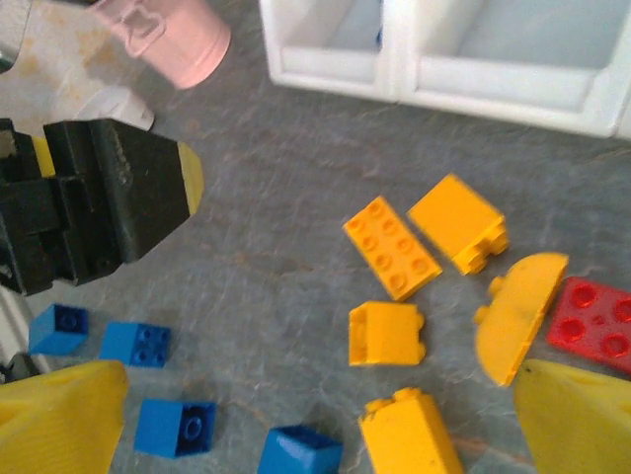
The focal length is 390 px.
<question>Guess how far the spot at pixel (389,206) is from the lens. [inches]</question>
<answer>10 inches</answer>
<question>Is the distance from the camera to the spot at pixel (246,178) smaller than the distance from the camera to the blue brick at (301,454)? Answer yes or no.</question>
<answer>no</answer>
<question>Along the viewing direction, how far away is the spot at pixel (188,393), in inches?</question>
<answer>11 inches</answer>
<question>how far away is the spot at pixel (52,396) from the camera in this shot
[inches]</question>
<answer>3 inches</answer>
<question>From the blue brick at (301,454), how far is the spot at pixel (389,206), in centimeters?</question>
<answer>15 centimeters</answer>
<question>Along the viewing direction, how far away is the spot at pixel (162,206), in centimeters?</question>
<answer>17 centimeters</answer>
